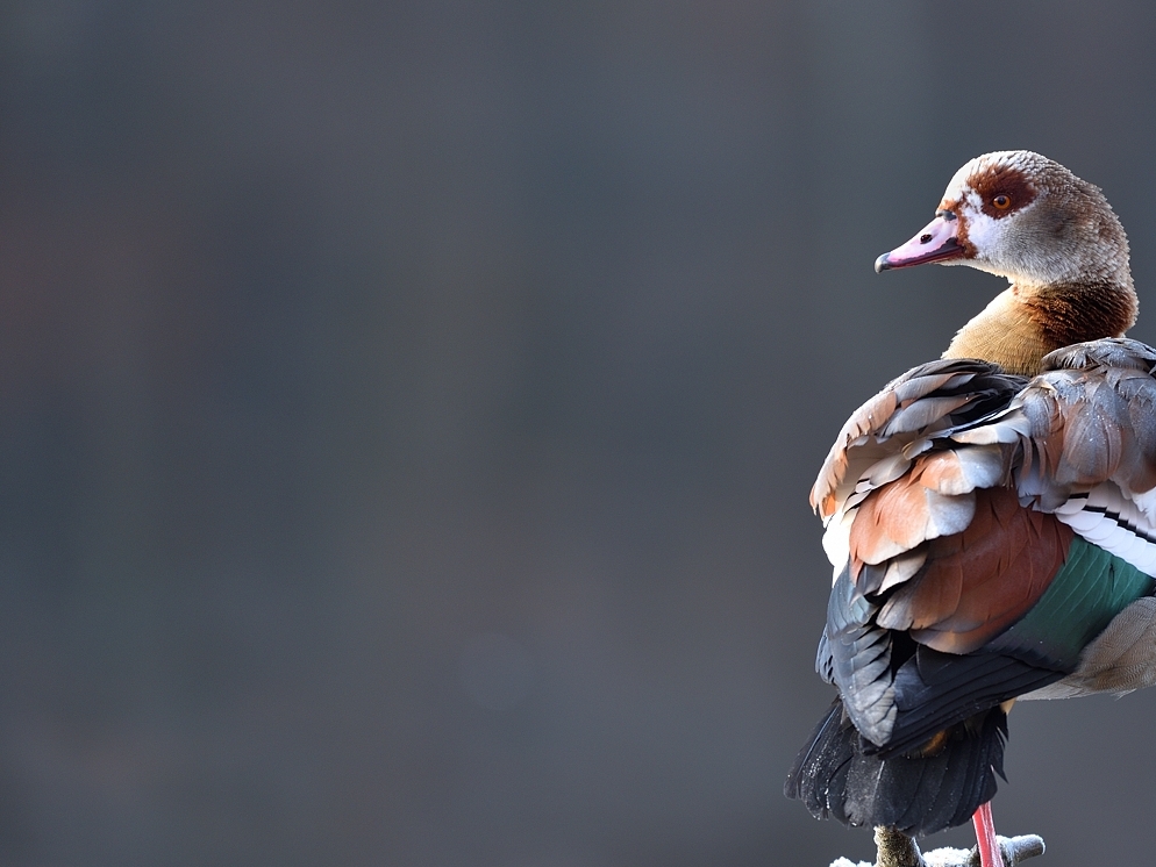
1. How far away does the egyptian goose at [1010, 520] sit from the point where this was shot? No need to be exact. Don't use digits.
one hundred seven centimetres
